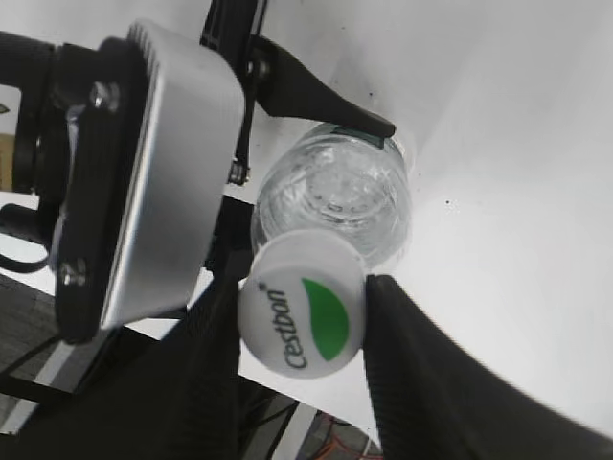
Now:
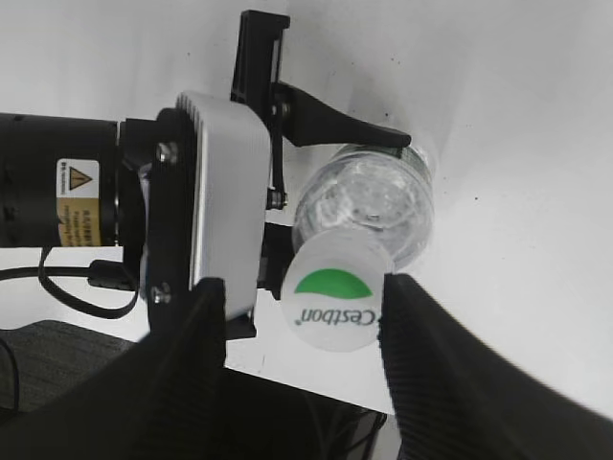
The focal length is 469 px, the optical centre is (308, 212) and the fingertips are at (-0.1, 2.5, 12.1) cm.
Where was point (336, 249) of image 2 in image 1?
[308, 257]
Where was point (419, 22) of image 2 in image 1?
out of view
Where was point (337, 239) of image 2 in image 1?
[310, 245]
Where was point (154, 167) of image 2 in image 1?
[87, 111]
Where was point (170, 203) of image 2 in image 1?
[102, 163]
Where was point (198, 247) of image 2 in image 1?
[131, 226]
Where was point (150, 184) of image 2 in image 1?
[80, 132]
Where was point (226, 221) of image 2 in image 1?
[173, 198]
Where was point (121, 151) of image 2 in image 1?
[51, 83]
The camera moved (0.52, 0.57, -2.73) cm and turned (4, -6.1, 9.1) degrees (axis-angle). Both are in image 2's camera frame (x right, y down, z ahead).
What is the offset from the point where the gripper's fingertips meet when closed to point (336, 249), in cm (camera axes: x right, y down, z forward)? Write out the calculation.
In image 1: (308, 257)
Lens distortion: small
Corrected for the turn = (308, 257) rotated by (-4, 6.1, -9.1) degrees = (368, 286)
Parallax in y = 286 - 249 = 37 px
Pixels from centre = 286 - 212 = 74 px
Depth = (focal length × move down - pixels from centre × move ahead) / parallax = (469 × 0.57 - 74 × (-2.73)) / 37 = (267.33 - (-202.02)) / 37 = 469.35 / 37 = 12.7 cm
Right of the camera = (x - centre x) × depth / focal length = (336 - 308) × 12.7 / 469 = 0.8 cm
Down from the camera = (y - centre y) × depth / focal length = (249 - 212) × 12.7 / 469 = 1.0 cm
Offset = (right, down, depth) - fingertips = (0.8, 1.0, 12.7) - (-0.1, 2.5, 12.1) = (0.9, -1.5, 0.6) cm
Between the fingers? maybe
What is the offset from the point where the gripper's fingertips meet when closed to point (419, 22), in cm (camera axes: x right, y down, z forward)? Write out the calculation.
In image 1: out of view, so can't triangulate
Depth by eye ≈ 26.5 cm
Right of the camera ≈ 6.2 cm
Down from the camera ≈ -10.6 cm
Offset = (right, down, depth) - fingertips = (6.2, -10.6, 26.5) - (-0.1, 2.5, 12.1) = (6.3, -13.1, 14.4) cm
Between the fingers? no
